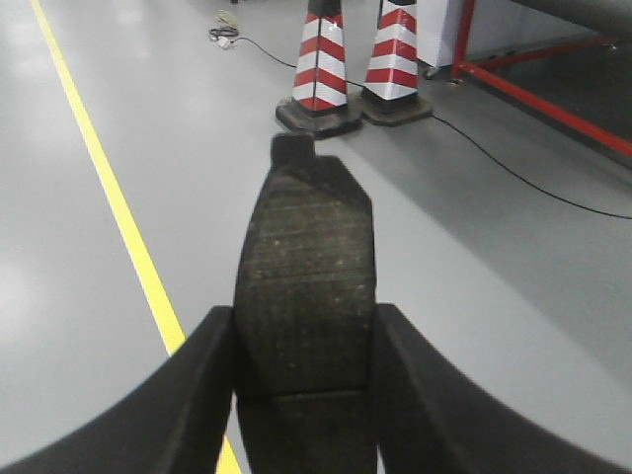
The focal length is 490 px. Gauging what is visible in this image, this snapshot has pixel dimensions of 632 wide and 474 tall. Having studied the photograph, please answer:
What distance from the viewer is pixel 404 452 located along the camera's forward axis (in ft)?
0.303

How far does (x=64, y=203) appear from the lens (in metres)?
1.810

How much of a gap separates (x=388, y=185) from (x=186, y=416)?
1930 mm

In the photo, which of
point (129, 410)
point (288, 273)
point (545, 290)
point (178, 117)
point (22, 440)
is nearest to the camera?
point (129, 410)

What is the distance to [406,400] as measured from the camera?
9.2cm

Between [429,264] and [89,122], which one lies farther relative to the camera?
[89,122]

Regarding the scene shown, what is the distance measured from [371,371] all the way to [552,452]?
53 millimetres

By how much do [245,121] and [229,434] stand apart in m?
1.564

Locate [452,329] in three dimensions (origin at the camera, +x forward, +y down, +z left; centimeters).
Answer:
(140.7, 32.5, -42.9)

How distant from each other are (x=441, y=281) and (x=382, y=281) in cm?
19.1

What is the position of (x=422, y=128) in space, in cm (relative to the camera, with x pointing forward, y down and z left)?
(233.8, -42.2, -56.8)

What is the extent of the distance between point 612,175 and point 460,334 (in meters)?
1.194

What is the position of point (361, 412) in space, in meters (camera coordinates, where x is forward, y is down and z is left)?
(0.124, 0.050, -0.015)

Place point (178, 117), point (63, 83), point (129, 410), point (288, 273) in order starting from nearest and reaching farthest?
point (129, 410) → point (288, 273) → point (178, 117) → point (63, 83)

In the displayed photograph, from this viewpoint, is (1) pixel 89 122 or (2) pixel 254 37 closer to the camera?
(1) pixel 89 122

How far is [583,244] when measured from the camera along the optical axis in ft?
5.621

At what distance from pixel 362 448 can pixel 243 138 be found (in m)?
2.147

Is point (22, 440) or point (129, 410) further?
point (22, 440)

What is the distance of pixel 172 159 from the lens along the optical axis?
6.764 feet

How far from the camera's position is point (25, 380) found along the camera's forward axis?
1244 mm

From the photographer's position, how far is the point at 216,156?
82.37 inches

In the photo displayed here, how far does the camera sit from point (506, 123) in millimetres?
2393

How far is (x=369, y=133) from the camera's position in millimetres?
2288
